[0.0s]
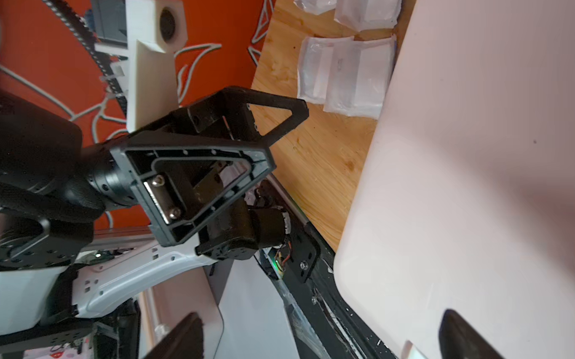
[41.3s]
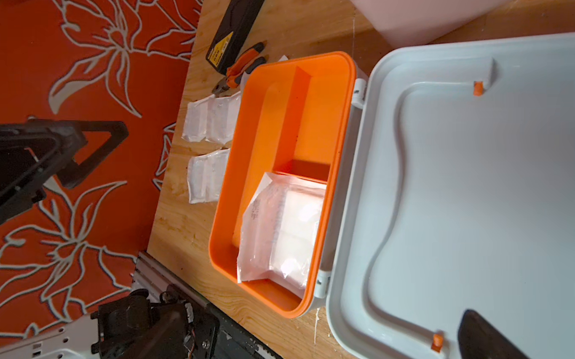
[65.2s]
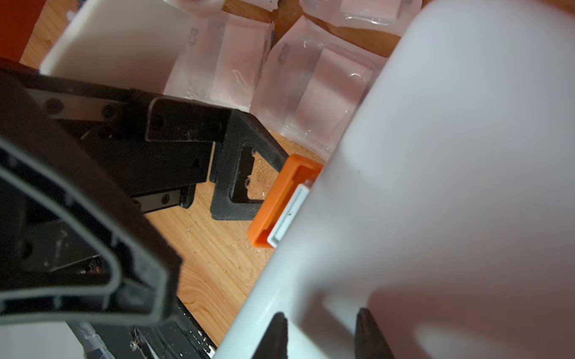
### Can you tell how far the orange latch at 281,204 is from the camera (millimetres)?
132 mm

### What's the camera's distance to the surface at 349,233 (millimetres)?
94 mm

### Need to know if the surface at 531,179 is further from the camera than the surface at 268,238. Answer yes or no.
no

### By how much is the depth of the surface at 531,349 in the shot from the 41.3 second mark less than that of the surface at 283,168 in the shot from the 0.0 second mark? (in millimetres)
378 mm

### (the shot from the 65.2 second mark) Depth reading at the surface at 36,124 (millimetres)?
86 mm

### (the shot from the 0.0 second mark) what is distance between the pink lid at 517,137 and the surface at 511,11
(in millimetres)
57 mm

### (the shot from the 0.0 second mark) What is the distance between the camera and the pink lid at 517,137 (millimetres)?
115 mm

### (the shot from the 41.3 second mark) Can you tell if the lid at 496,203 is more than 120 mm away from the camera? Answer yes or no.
yes

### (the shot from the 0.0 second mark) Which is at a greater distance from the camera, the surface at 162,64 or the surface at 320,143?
the surface at 320,143

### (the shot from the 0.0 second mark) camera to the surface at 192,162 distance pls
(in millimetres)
184 mm

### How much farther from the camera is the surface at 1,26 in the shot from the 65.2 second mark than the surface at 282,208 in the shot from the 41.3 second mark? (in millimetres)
160 mm

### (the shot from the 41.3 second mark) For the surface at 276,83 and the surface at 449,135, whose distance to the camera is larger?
the surface at 276,83

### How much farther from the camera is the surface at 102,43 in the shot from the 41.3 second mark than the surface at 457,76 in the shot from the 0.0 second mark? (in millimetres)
591 mm

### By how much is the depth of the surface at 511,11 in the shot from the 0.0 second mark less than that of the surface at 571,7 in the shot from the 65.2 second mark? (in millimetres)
56 mm

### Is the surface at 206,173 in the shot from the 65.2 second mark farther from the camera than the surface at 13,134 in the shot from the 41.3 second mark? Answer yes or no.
no

